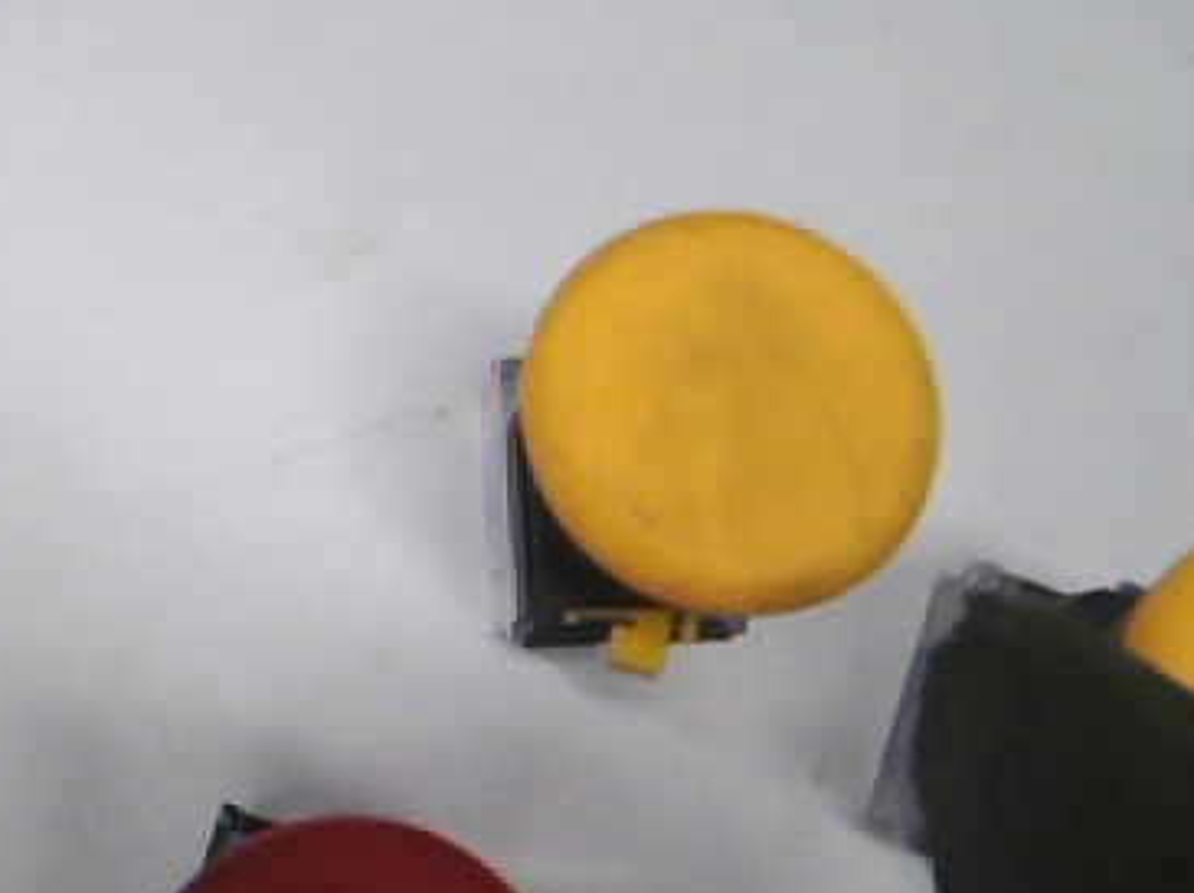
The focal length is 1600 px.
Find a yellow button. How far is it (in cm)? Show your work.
Pixel: (727, 387)
Edge pixels: (521, 413), (937, 413)
Size in pixels = 937 - 521 = 416 px
Physical size: about 3.8 cm
Depth = focal length * physical size / size in pixels = 1600 * 3.8 / 416 = 14.6 cm
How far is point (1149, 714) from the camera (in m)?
0.082
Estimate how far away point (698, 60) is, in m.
0.235
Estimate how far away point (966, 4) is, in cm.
23.9
